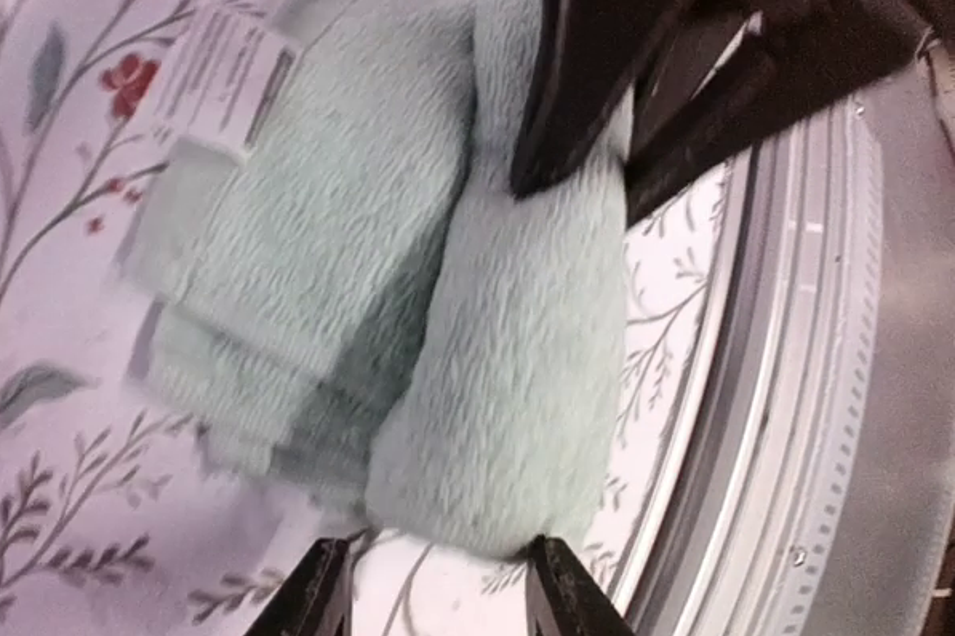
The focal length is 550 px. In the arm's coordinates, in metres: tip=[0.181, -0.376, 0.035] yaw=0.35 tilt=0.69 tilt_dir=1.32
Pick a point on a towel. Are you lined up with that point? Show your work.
Towel: pixel (491, 454)
Spot straight below the gripper: (384, 515)
Gap right in the picture ≈ 0.004 m
Gap up in the picture ≈ 0.024 m
Picture right, in the arm's axes = (cos(yaw), sin(yaw)) = (cos(0.35), sin(0.35)) = (0.939, 0.343)
Picture up, in the arm's axes = (-sin(yaw), cos(yaw)) = (-0.343, 0.939)
Move = gap right * picture right + gap up * picture up = 0.004 * (0.939, 0.343) + 0.024 * (-0.343, 0.939) = (-0.004, 0.024) m
Goal = tip + move = (0.181, -0.376) + (-0.004, 0.024) = (0.177, -0.352) m
Length of the move = sqrt((-0.004)^2 + 0.024^2) = 0.024 m
Lined up (within 0.02 m)? 0.024 >= 0.02, so no
